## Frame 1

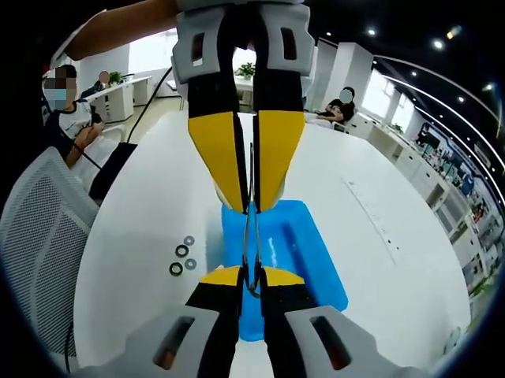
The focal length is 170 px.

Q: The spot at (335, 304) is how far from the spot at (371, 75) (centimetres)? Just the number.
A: 518.2
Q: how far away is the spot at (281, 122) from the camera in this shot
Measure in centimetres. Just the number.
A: 6.6
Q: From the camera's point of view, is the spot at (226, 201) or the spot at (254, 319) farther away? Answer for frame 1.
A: spot at (254, 319)
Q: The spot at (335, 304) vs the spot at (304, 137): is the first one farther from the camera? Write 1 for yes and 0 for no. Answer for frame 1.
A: 0
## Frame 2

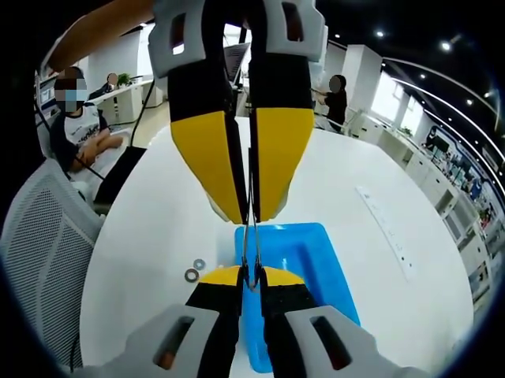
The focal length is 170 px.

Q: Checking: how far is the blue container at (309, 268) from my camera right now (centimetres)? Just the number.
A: 21.4
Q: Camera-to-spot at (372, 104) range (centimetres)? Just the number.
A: 313.1
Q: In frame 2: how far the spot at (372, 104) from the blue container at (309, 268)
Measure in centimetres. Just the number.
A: 485.5
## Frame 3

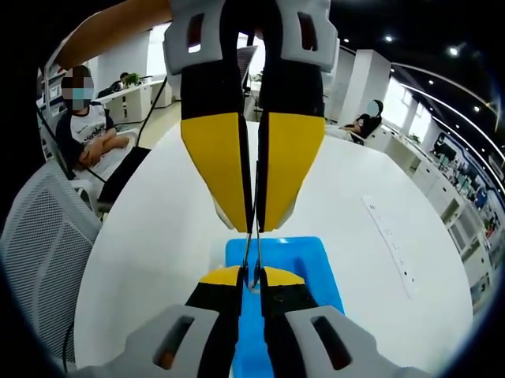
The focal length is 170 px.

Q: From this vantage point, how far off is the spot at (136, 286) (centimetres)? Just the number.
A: 15.4
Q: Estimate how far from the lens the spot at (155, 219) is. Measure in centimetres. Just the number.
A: 24.4
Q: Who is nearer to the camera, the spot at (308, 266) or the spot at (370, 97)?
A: spot at (308, 266)
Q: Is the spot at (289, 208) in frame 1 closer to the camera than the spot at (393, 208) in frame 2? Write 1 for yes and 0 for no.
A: 1
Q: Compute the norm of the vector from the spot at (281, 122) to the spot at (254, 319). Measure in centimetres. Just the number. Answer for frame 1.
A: 19.7
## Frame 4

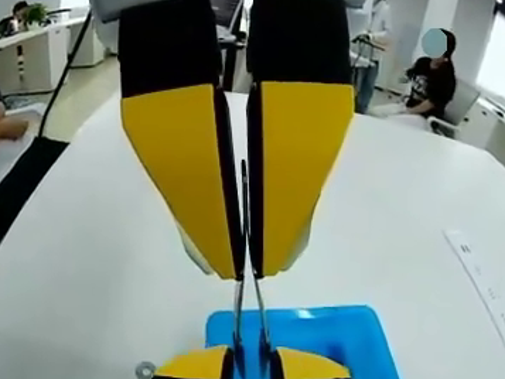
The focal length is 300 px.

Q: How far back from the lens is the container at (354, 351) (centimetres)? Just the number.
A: 19.7
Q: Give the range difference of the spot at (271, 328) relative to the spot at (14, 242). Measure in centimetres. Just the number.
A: -5.5
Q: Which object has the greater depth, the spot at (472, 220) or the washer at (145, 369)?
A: spot at (472, 220)
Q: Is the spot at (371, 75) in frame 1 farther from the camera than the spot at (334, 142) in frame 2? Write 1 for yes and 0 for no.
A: 1
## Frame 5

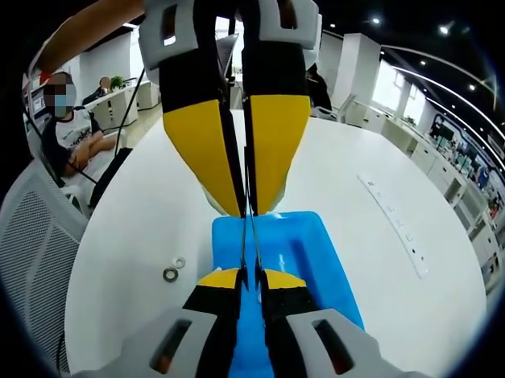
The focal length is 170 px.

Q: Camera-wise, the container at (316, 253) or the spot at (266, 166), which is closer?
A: spot at (266, 166)
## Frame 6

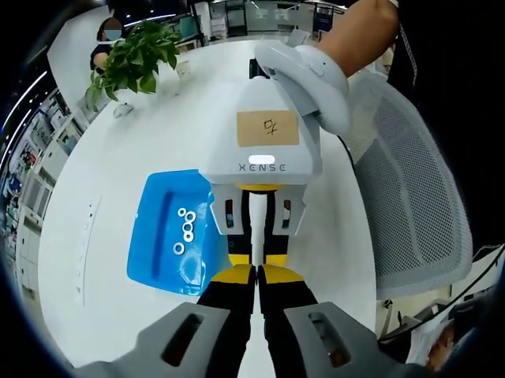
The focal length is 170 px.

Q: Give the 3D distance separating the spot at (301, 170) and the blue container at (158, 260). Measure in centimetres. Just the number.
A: 25.2
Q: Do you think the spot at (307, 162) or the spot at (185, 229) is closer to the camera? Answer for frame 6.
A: spot at (307, 162)
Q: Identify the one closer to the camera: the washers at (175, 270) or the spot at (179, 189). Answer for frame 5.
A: washers at (175, 270)
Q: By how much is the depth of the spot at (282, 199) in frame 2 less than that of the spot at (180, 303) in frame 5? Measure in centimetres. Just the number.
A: 7.4
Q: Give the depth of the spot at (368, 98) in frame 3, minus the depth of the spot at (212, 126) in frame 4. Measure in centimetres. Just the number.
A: 279.4
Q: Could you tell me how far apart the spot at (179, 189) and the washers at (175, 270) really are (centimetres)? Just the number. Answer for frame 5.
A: 14.3
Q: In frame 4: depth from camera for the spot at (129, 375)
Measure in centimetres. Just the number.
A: 17.3
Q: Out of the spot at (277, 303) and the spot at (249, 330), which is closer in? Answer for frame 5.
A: spot at (277, 303)
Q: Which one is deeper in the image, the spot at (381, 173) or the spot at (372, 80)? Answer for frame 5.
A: spot at (372, 80)
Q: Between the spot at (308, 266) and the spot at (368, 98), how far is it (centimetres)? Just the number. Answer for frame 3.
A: 447.9
